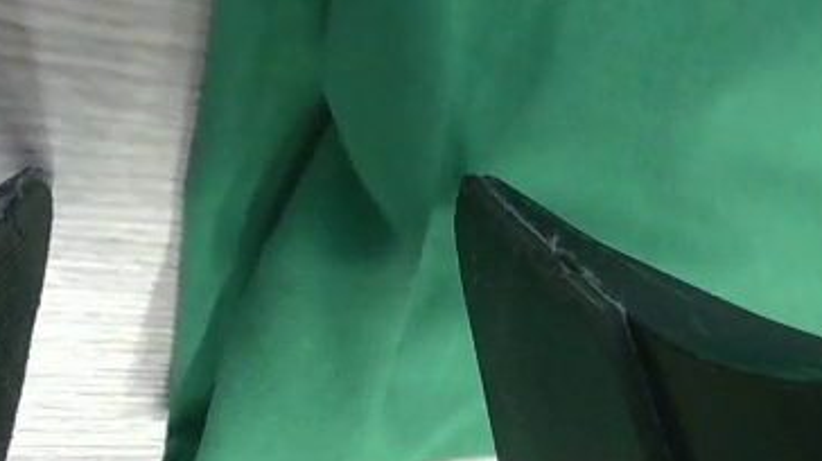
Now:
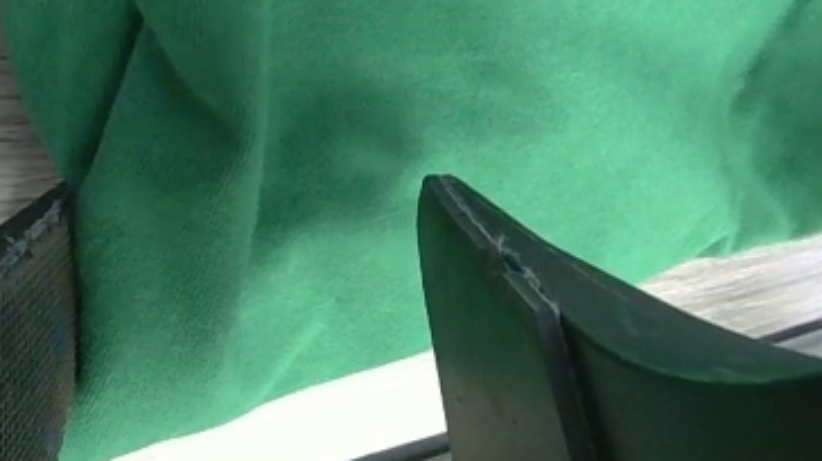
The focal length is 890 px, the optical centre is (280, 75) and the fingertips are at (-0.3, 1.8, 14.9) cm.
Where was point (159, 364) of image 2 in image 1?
[311, 405]
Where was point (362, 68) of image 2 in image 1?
[543, 185]
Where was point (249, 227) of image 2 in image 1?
[406, 303]
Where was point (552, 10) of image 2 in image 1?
[748, 150]
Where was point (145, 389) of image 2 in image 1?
[298, 422]
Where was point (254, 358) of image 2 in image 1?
[409, 418]
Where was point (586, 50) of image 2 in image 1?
[786, 192]
